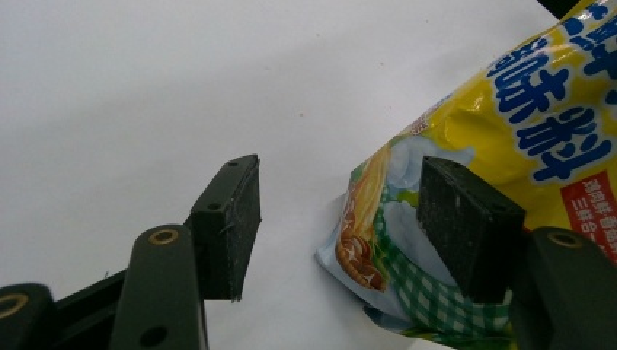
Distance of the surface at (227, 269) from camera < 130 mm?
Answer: yep
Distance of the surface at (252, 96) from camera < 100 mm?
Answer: nope
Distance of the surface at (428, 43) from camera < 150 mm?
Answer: nope
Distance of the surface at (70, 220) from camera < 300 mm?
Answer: yep
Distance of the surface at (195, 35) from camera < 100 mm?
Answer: nope
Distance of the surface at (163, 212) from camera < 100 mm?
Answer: nope
